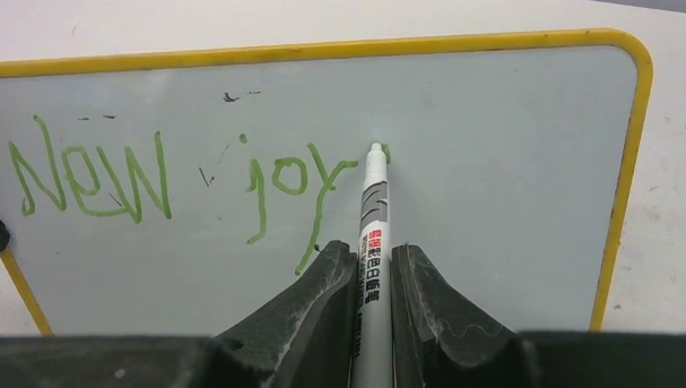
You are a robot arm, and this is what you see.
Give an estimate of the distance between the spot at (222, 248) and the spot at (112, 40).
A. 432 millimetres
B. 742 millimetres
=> A.
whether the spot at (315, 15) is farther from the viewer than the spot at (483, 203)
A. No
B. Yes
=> B.
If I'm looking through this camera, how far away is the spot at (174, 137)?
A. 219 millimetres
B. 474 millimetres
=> A.
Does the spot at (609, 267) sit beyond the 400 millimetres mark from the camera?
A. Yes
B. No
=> B.
